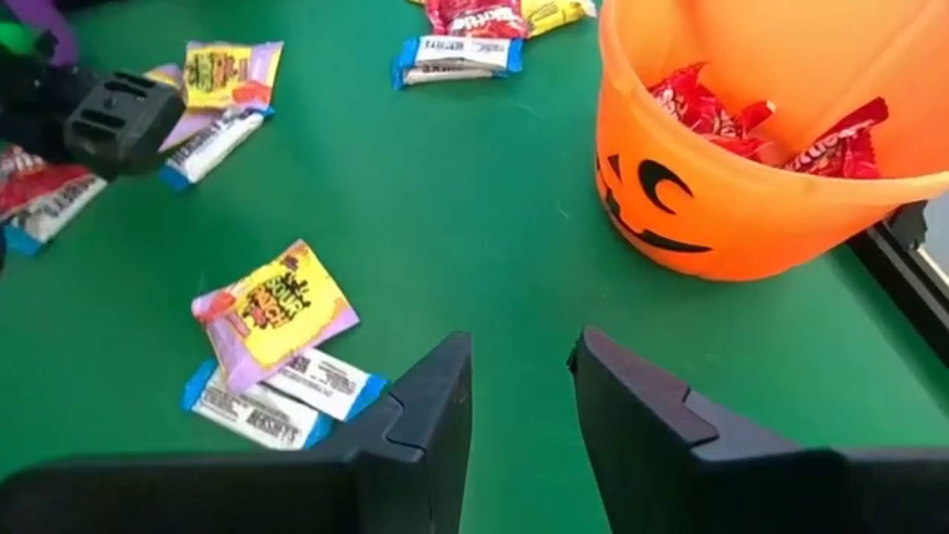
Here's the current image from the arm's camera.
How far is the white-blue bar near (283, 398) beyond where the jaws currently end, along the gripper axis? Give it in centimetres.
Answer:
13.6cm
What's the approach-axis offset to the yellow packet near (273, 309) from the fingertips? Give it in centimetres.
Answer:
17.7cm
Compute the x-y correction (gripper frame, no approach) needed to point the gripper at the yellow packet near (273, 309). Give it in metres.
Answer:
0.143m to the left, 0.075m down
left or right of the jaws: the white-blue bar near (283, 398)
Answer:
left
